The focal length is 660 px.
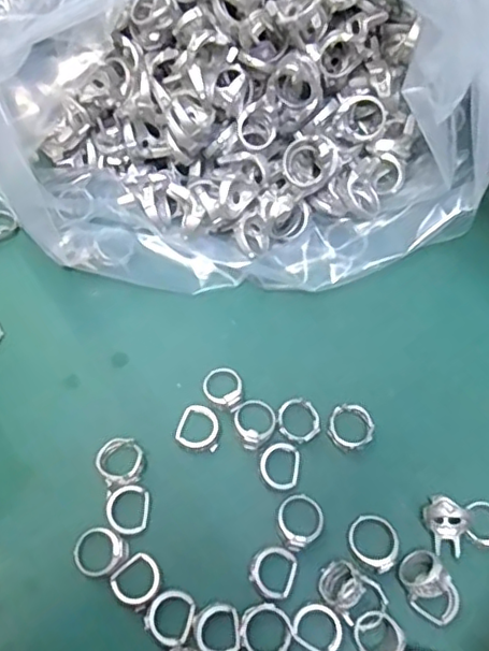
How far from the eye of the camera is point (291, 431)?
354 millimetres

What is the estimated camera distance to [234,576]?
1.088ft

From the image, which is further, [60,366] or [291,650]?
[60,366]

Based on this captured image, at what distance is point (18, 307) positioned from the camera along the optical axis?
37.5cm

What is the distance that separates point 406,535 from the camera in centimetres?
34.1

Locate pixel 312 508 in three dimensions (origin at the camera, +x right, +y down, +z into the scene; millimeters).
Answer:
(35, 94, 343)

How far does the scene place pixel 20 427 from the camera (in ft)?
1.141

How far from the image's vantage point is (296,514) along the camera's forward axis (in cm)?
34.0

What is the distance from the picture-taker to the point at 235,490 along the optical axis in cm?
34.6

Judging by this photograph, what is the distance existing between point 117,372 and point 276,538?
122mm

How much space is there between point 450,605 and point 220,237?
224 millimetres

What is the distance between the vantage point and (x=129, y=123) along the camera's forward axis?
35.8 cm

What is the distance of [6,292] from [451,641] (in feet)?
0.978

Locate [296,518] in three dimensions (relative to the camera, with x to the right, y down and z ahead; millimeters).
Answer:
(26, 98, 338)

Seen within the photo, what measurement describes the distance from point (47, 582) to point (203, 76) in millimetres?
269

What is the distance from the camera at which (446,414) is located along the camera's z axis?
37.1cm

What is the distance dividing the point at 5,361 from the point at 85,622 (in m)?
0.143

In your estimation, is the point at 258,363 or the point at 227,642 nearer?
the point at 227,642

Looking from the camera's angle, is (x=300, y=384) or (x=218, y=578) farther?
(x=300, y=384)

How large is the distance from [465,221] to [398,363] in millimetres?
87

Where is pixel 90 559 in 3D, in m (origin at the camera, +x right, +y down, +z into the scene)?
(-0.076, 0.115, 0.325)
